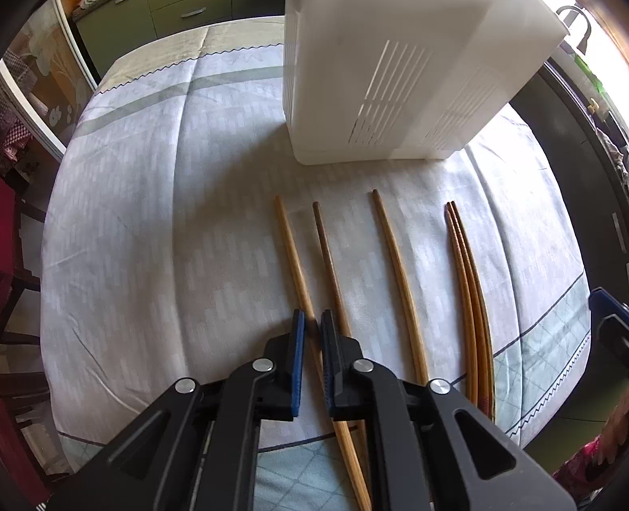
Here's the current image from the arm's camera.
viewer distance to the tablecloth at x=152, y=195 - 0.14 metres
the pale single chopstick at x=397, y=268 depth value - 0.14 metres
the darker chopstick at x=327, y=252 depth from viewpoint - 0.14 metres
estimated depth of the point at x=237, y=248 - 0.13 metres
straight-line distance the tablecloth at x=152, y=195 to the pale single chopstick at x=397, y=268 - 0.16 metres
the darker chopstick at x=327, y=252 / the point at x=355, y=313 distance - 0.04 metres
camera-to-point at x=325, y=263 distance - 0.14 metres
